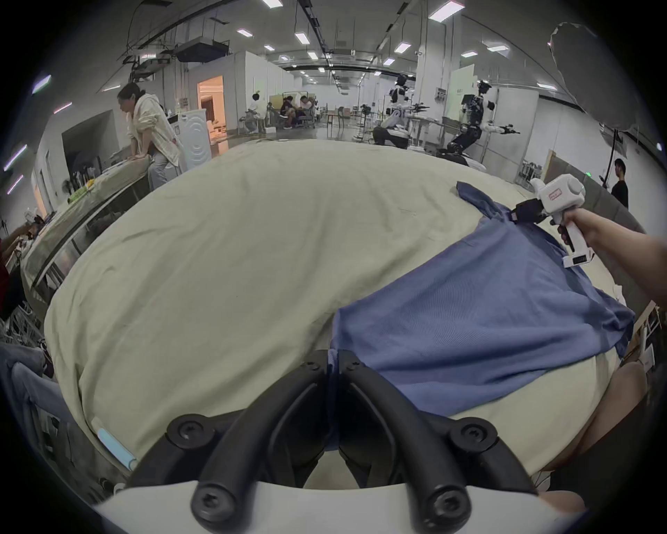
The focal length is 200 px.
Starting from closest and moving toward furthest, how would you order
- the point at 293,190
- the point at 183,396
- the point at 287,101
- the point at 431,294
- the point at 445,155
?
the point at 183,396
the point at 431,294
the point at 293,190
the point at 445,155
the point at 287,101

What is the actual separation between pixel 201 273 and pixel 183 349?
0.286 feet

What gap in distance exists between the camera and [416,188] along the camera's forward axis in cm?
39.5

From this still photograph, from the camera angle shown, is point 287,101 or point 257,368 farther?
point 287,101

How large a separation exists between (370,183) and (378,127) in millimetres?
3941

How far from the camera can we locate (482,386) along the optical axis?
117 millimetres

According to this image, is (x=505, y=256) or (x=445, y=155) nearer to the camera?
(x=505, y=256)

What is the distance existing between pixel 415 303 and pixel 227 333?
16.8 cm

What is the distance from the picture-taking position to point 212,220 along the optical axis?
0.262 metres

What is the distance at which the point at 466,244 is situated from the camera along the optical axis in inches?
9.29

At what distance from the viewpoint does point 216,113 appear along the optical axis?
4.810 metres

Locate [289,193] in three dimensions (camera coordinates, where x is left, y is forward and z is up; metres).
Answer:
(0.078, 0.331, 0.134)

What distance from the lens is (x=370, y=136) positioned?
143.65 inches

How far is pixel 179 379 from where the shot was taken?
0.340 ft

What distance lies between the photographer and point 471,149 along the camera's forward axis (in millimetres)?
2737

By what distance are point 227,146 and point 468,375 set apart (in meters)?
5.127

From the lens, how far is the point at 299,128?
206.38 inches

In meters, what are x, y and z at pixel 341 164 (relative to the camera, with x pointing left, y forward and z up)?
(-0.022, 0.494, 0.282)

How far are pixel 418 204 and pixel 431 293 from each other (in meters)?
0.210

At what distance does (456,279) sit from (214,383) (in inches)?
9.99

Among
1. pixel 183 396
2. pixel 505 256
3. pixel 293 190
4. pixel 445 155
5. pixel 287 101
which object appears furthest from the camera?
pixel 287 101

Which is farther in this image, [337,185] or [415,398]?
[337,185]

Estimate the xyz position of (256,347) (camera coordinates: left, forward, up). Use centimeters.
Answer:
(5.8, 13.4, -6.0)
